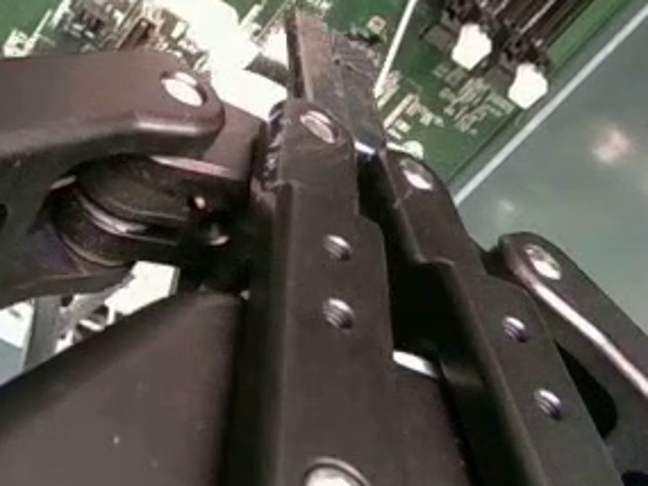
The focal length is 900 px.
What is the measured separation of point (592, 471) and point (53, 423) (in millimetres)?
47

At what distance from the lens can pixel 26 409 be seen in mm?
67

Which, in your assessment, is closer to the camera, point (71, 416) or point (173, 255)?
point (71, 416)

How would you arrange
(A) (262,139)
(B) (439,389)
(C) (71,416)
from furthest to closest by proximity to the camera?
(A) (262,139), (B) (439,389), (C) (71,416)

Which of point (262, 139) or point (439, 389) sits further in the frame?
point (262, 139)

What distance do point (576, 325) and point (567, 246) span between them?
11.6 cm

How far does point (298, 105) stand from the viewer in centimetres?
12.8

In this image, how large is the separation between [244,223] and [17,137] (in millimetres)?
33

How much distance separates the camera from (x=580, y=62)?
0.25 m

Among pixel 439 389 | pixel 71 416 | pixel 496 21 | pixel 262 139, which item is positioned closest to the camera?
pixel 71 416

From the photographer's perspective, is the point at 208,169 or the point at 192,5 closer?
the point at 208,169

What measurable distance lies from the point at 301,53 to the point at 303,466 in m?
0.10

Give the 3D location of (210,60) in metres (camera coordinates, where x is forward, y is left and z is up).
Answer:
(0.245, 0.032, 0.051)

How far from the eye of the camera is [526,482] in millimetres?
80

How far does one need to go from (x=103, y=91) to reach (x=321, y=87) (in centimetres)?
4.8

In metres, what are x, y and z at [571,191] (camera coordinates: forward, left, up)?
(0.235, -0.063, 0.014)

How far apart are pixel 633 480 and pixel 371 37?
0.16 meters

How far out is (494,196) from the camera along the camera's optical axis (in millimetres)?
262

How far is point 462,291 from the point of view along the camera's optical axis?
0.10 meters

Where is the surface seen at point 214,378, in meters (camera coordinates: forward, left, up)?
(0.080, 0.010, -0.012)

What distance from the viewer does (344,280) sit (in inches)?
3.60

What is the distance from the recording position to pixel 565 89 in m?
0.25

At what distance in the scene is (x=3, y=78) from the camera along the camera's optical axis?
94 mm
